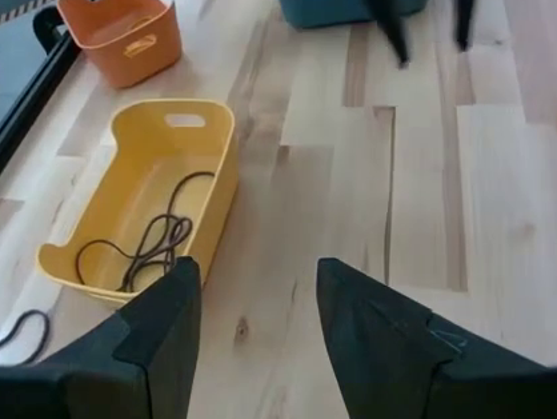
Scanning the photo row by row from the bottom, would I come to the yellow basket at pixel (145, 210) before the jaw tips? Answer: No.
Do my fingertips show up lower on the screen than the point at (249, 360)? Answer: No.
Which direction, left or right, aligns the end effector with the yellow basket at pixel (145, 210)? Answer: Pretty sure it's left.
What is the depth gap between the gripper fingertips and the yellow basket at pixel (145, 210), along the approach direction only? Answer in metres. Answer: Roughly 0.221 metres.
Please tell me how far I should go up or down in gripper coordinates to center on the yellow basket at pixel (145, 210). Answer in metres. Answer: Go 0.068 metres down.
